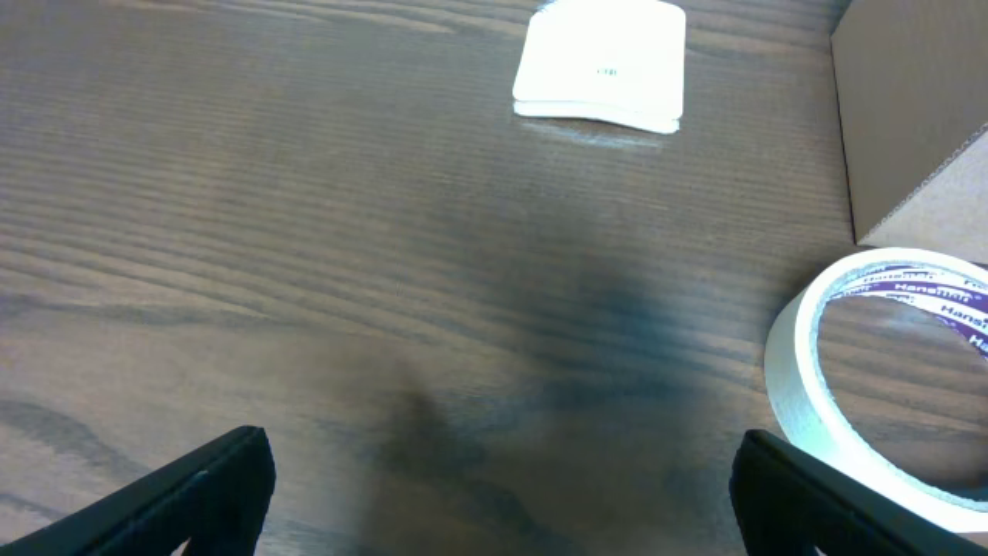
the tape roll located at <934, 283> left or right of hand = Right
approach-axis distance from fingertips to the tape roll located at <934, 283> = 8.8 cm
